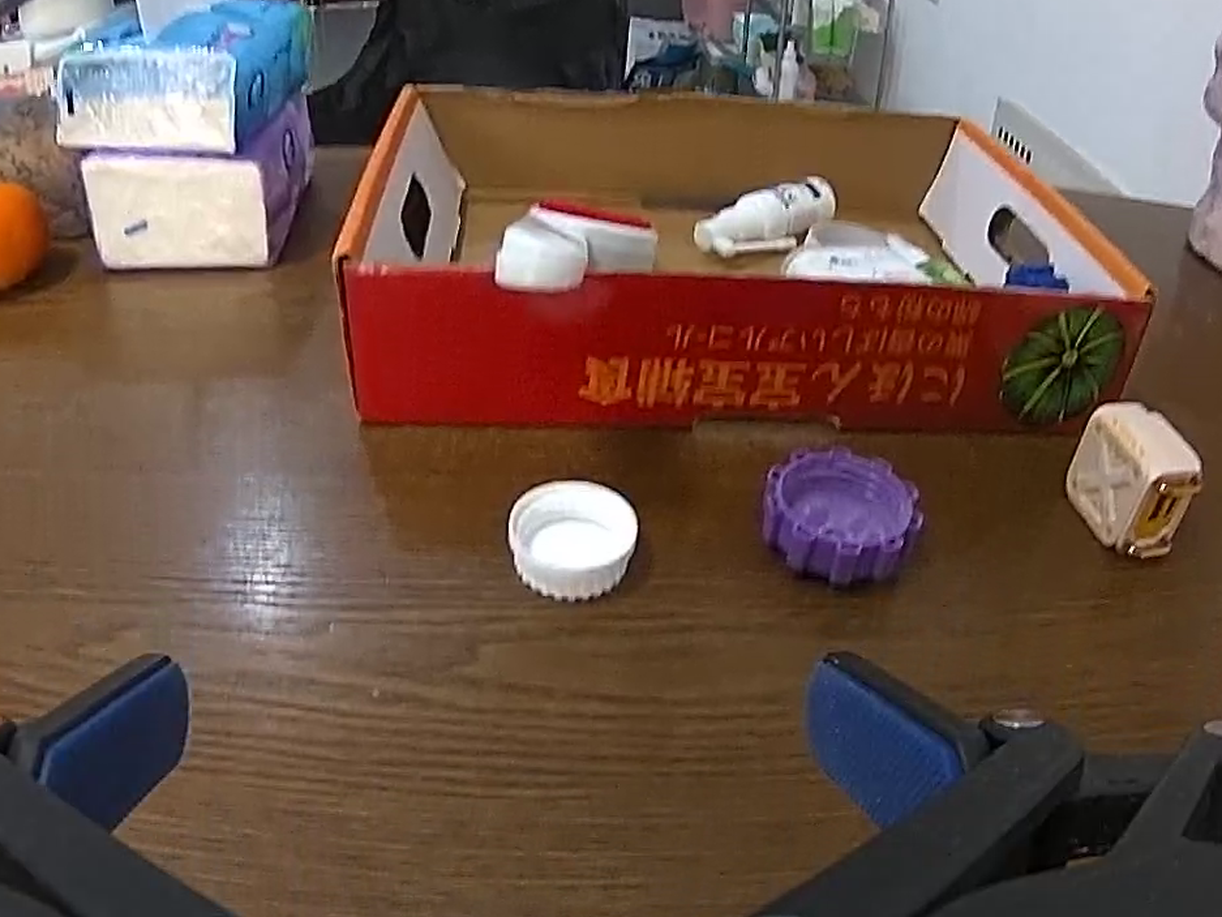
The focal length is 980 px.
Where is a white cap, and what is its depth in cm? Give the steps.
Position in the image: (573, 532)
Opposite edges: (510, 541), (635, 541)
Size in the image = 635 − 510 = 125 px
True size ≈ 4.0 cm
Depth = focal length × true size / size in the image = 980 × 4.0 / 125 = 31.4 cm
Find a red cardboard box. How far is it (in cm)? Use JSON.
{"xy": [689, 338], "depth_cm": 34.7}
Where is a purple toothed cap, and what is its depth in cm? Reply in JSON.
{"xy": [841, 515], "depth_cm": 31.8}
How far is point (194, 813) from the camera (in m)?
0.236
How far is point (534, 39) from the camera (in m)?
1.645
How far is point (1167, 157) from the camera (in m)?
0.963
